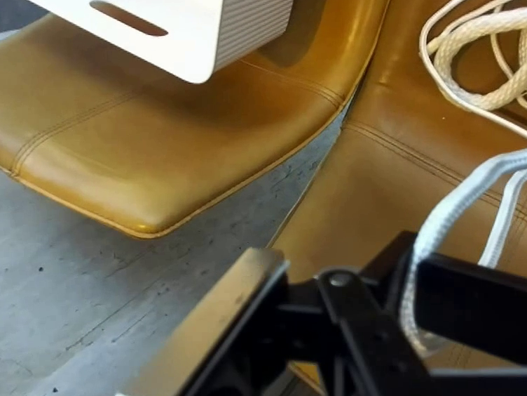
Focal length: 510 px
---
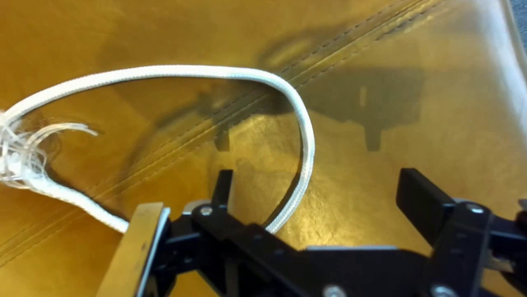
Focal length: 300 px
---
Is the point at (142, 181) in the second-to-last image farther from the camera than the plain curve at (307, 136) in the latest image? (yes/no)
yes

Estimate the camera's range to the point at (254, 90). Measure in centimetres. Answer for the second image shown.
17.9 centimetres

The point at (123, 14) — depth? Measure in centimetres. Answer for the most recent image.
16.1 centimetres

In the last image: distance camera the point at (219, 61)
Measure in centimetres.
17.3 centimetres

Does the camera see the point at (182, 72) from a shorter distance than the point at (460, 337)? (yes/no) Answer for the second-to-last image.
no

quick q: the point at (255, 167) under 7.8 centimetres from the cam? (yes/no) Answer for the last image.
no

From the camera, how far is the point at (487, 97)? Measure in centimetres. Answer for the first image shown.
48.1 centimetres

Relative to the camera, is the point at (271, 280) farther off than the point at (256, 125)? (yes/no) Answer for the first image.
no

